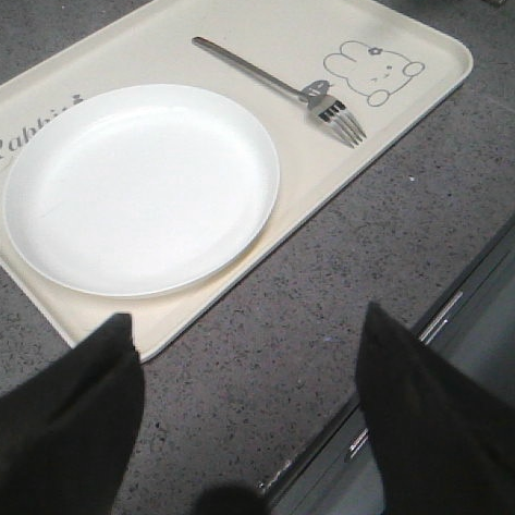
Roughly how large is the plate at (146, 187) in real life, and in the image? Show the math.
Physical size ≈ 18.2 cm
Edges: (4, 218), (277, 163)
Size in the image = √((277 - 4)² + (218 - 163)²) = 278 px
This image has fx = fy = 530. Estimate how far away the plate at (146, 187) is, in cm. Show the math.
Distance = focal length × physical size / size in the image = 530 × 18.2 / 278 = 34.7 cm
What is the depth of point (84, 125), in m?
0.402
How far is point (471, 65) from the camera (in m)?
0.427
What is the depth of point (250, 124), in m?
0.387
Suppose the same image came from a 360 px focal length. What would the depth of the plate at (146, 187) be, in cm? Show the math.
Distance = focal length × physical size / size in the image = 360 × 18.2 / 278 = 23.6 cm
